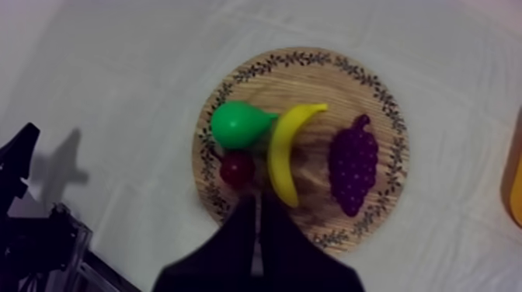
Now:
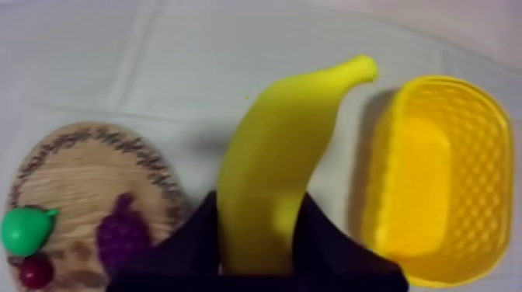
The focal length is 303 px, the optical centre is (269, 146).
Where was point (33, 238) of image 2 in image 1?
[252, 133]
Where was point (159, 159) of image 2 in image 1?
[391, 97]
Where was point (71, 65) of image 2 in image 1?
out of view
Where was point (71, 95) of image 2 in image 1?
[306, 23]
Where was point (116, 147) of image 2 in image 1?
[354, 77]
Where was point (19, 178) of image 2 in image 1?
[232, 77]
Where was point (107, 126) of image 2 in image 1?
[346, 59]
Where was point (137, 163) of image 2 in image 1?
[373, 95]
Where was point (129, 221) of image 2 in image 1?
[372, 136]
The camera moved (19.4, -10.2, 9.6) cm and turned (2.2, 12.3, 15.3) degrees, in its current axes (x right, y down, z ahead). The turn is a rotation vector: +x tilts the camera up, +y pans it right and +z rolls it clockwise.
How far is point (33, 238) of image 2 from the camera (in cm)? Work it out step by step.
Match in image 1: (252, 133)
Lens distortion: too large to triangulate
Depth by eye ≈ 28.5 cm
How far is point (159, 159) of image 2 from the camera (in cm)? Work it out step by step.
Match in image 1: (391, 97)
Lens distortion: too large to triangulate
Depth by eye ≈ 34.1 cm
